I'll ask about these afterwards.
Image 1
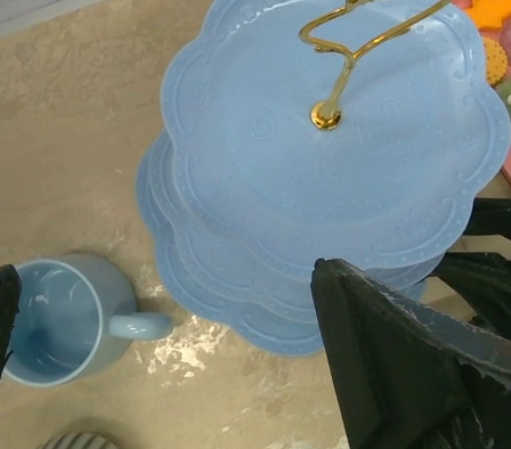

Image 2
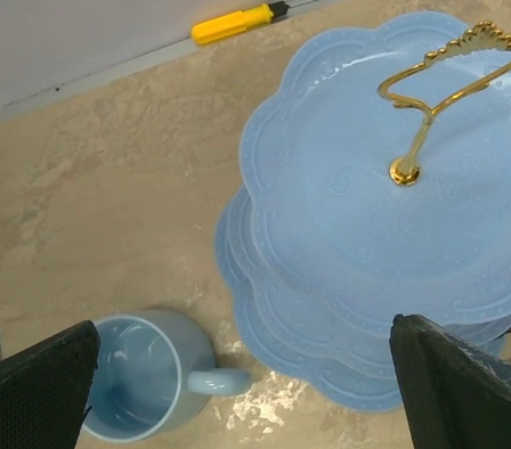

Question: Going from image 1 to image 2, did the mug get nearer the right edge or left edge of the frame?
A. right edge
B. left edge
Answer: A. right edge

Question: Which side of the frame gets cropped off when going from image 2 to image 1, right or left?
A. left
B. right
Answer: A. left

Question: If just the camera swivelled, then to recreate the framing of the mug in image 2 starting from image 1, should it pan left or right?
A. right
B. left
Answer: B. left

